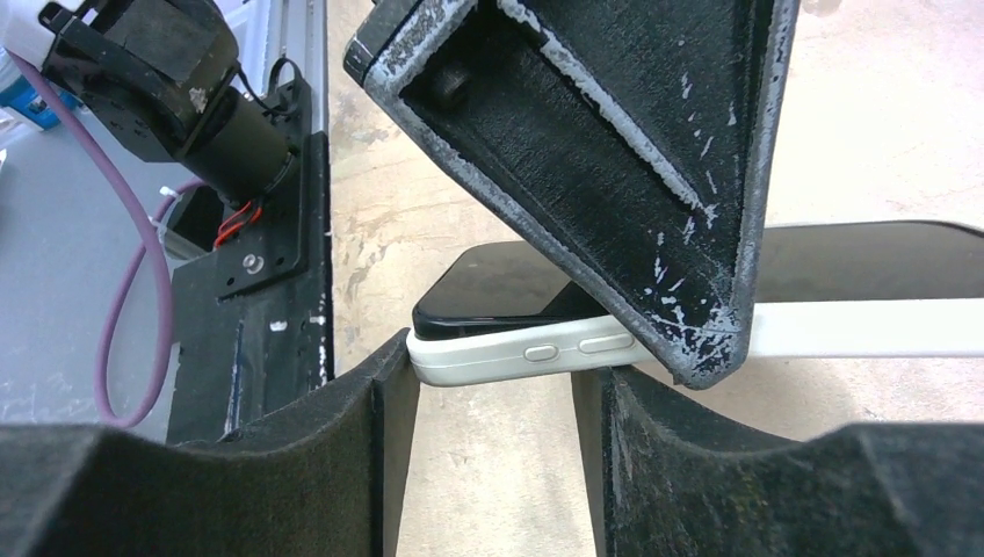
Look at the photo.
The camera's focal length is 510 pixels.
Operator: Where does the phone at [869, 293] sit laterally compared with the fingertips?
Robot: Close to 78 millimeters right.
